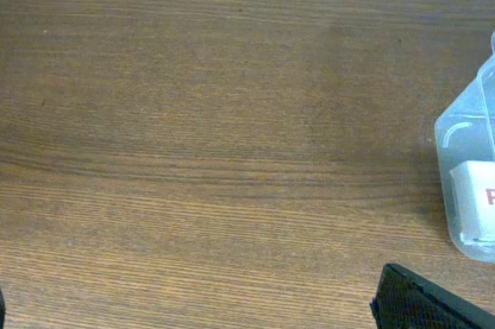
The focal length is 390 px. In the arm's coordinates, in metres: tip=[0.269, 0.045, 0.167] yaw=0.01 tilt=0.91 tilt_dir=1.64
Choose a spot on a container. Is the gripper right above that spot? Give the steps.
Container: pixel (494, 178)
Going straight down, the gripper lands at: (209, 318)
Offset right in the picture ~ 0.192 m
Offset up in the picture ~ 0.084 m
Picture right, in the arm's axes = (cos(yaw), sin(yaw)) = (cos(0.01), sin(0.01)) = (1.000, 0.010)
Picture up, in the arm's axes = (-sin(yaw), cos(yaw)) = (-0.010, 1.000)
Move = offset right * picture right + offset up * picture up = 0.192 * (1.000, 0.010) + 0.084 * (-0.010, 1.000) = (0.191, 0.086) m
Target = tip + move = (0.269, 0.045) + (0.191, 0.086) = (0.460, 0.131) m
Distance to move = sqrt(0.191**2 + 0.086**2) = 0.209 m
Lined up (within 0.02 m)? 0.209 >= 0.02, so no
